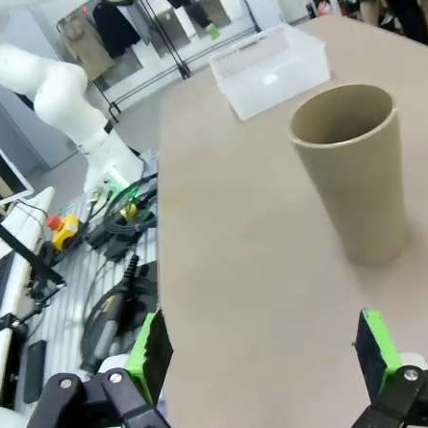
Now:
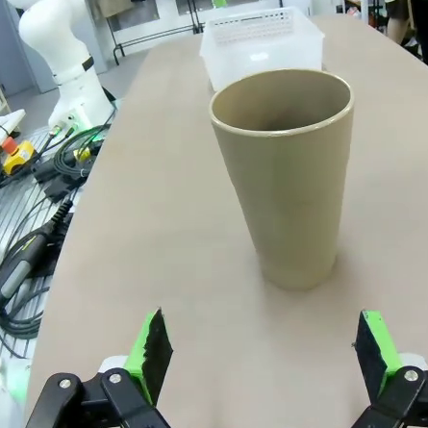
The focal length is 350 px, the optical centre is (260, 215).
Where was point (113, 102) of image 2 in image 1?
[139, 157]
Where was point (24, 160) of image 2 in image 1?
[73, 231]
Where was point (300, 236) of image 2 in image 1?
[380, 216]
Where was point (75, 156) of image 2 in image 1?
[123, 214]
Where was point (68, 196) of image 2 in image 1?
[132, 251]
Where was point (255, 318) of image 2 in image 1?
[358, 296]
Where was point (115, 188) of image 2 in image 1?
[189, 229]
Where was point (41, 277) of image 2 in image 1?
[129, 331]
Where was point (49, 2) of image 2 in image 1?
[55, 79]
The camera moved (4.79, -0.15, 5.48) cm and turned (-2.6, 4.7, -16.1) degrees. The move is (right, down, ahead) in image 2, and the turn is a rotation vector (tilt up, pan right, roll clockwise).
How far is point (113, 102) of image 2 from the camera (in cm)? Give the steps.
Match in image 1: (139, 157)
Lens distortion: too large to triangulate
Estimated depth ≈ 92.2 cm
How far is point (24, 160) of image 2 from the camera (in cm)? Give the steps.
Match in image 1: (73, 231)
Lens distortion: too large to triangulate
Estimated depth ≈ 74.8 cm
